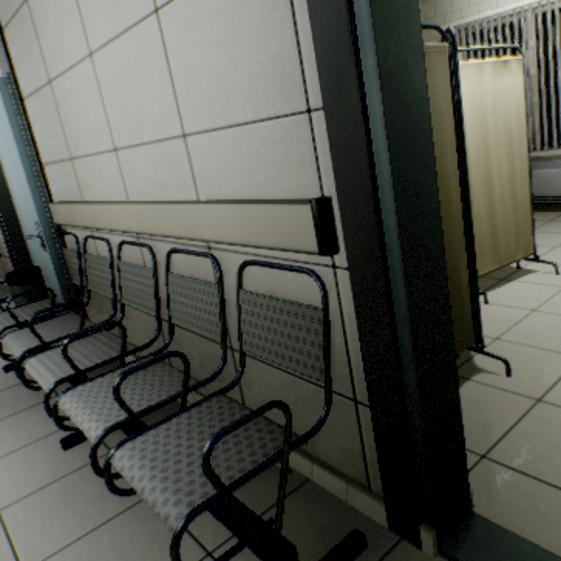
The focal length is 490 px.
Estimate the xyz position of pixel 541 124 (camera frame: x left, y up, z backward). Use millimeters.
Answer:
(-3235, 1933, -5695)

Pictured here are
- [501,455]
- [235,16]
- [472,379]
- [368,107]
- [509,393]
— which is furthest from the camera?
[472,379]

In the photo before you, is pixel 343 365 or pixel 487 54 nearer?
pixel 343 365

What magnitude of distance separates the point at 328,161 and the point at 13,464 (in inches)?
92.8

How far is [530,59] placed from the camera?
5.48m

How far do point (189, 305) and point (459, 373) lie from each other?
58.4 inches

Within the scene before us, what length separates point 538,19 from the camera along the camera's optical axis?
16.6ft

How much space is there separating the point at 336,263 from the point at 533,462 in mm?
1178

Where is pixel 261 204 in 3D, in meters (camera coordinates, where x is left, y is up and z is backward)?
(0.06, 0.27, -1.73)

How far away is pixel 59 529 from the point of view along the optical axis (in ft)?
7.16

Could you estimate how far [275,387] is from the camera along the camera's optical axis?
7.06 feet

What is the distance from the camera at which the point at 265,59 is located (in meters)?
1.54

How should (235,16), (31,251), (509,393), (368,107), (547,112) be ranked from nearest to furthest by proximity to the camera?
1. (368,107)
2. (235,16)
3. (509,393)
4. (31,251)
5. (547,112)

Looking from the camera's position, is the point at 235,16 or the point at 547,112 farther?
the point at 547,112

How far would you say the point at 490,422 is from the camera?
219cm

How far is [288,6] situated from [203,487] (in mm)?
1397

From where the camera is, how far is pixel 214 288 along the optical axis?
85.0 inches

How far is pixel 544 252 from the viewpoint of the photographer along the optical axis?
4304 mm

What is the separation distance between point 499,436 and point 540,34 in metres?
5.03

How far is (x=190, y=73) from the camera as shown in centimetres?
191

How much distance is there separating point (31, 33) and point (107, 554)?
304cm

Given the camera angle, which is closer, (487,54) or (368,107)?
(368,107)

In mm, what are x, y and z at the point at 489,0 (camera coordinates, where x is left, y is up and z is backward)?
(-2530, 3389, -5566)
